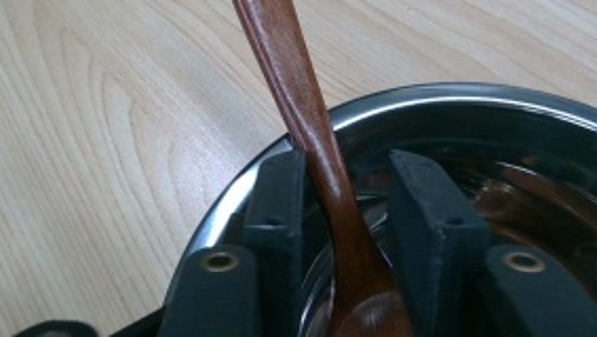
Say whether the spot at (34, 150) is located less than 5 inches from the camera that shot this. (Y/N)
N
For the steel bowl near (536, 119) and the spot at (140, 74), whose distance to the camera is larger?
The spot at (140, 74)
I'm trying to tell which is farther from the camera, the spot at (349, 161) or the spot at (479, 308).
The spot at (349, 161)
